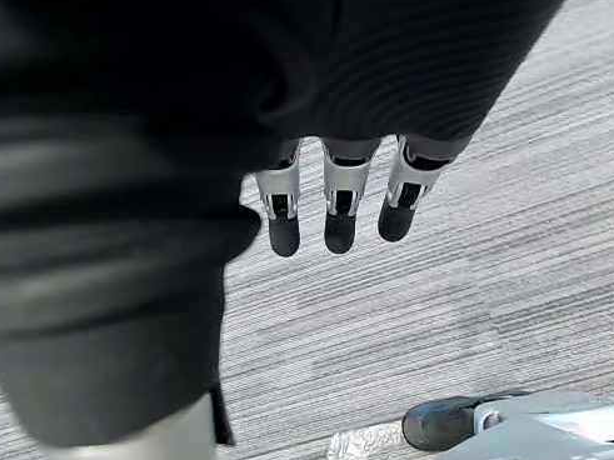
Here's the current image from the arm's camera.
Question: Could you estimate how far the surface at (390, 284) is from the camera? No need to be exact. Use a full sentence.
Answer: Seen from the camera, the surface at (390, 284) lies at a depth of 56 cm.

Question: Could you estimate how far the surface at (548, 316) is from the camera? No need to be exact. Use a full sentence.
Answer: Seen from the camera, the surface at (548, 316) lies at a depth of 49 cm.

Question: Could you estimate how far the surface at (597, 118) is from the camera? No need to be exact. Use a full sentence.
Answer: Seen from the camera, the surface at (597, 118) lies at a depth of 55 cm.

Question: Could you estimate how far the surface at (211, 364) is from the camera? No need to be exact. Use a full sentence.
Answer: Seen from the camera, the surface at (211, 364) lies at a depth of 7 cm.

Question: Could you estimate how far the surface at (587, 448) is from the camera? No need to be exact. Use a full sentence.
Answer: Seen from the camera, the surface at (587, 448) lies at a depth of 14 cm.

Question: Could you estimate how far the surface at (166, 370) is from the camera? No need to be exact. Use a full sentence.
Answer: Seen from the camera, the surface at (166, 370) lies at a depth of 6 cm.

